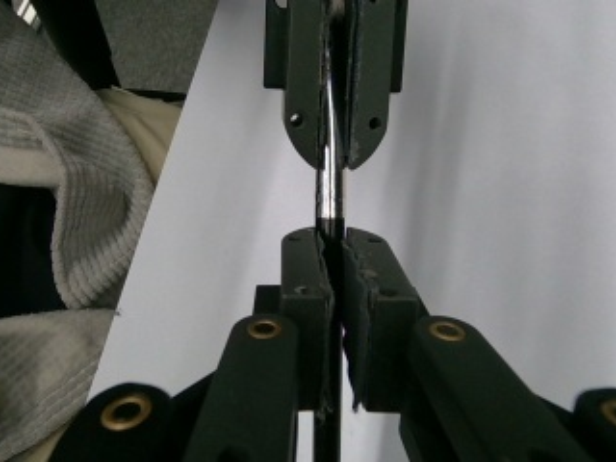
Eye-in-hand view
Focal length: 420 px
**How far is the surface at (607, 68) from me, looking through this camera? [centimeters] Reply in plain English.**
Seen from the camera, the surface at (607, 68) lies at a depth of 22.6 cm.

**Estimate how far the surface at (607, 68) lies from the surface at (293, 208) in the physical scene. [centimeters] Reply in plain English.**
The distance from the surface at (293, 208) to the surface at (607, 68) is 18.1 cm.

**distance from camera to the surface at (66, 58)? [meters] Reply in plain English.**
The distance from the camera to the surface at (66, 58) is 0.415 m.

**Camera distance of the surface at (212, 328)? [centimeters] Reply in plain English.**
Relative to the camera, the surface at (212, 328) sits at a depth of 19.0 cm.

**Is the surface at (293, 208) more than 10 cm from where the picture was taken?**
yes

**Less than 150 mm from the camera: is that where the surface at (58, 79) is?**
no

